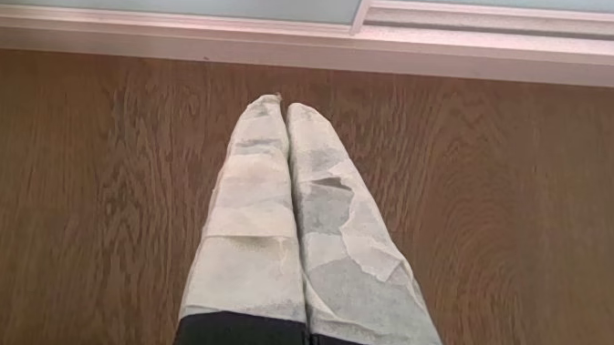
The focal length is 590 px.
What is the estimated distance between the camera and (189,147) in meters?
0.768

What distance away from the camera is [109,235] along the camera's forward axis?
28.29 inches

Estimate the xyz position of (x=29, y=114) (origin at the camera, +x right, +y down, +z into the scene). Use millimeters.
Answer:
(-372, -79, 751)

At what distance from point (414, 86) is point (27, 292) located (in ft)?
1.886

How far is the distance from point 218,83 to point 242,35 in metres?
0.079

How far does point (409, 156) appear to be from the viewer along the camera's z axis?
0.809 m

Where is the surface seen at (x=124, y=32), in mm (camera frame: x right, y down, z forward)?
(-239, -185, 746)

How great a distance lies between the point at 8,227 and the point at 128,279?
167mm

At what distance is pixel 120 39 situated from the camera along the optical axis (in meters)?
0.762

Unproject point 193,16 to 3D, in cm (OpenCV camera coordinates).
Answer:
(-14.5, -20.0, 73.7)

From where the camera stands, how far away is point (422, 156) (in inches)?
31.95

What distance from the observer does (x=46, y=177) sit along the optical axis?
0.728 m

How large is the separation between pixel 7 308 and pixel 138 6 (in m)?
0.402

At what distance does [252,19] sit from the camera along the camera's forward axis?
740 millimetres

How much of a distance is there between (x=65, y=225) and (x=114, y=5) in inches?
11.19

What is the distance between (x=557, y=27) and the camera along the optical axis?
2.513ft

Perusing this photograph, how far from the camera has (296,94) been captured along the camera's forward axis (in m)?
0.821

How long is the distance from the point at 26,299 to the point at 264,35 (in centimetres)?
44.4
